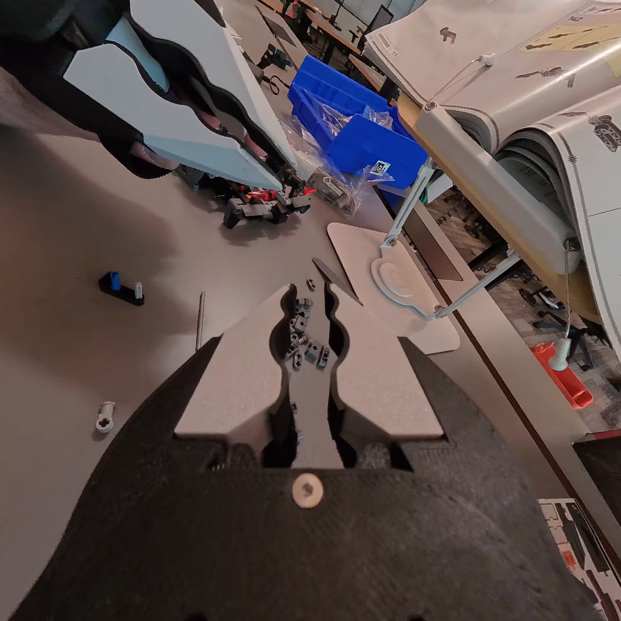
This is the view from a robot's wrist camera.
The thin grey axle rod at pixel 201,319 is how far from the camera in inches? Leave out the unit. 8.4
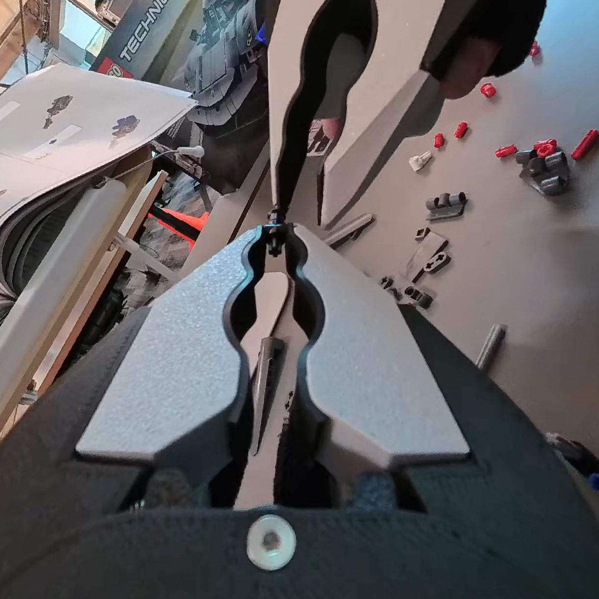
The spot at pixel 587,291 is how far from the camera in inches? Leave out the unit. 6.8
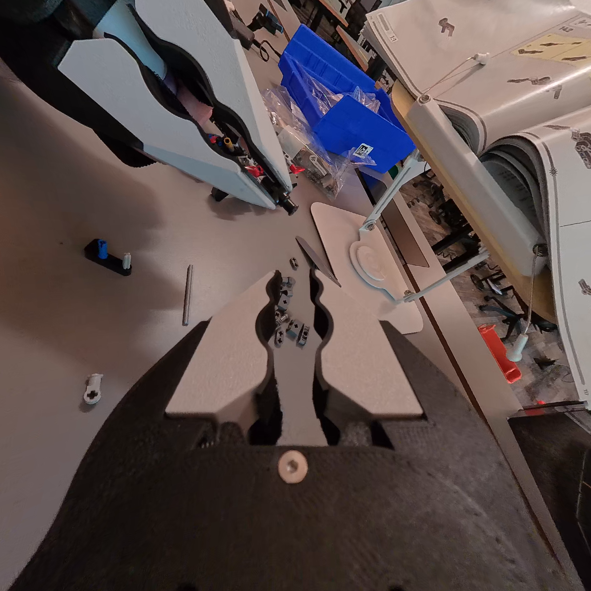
The blue pin at pixel 105,255 is how far from the camera in inches? Leave out the unit. 7.1
